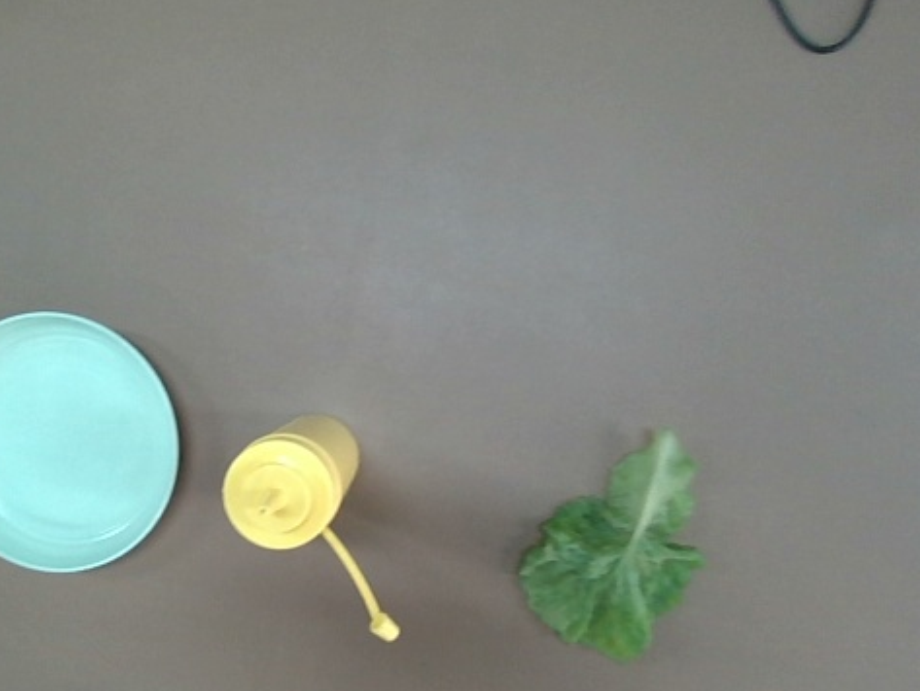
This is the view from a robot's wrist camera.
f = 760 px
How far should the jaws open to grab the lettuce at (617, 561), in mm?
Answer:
Edge to edge, the lettuce at (617, 561) spans 106 mm.
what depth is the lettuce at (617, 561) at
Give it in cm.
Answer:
Looking through the camera, the lettuce at (617, 561) is about 54.4 cm away.
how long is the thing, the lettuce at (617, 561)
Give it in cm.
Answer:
End to end, the lettuce at (617, 561) spans about 15.4 cm.
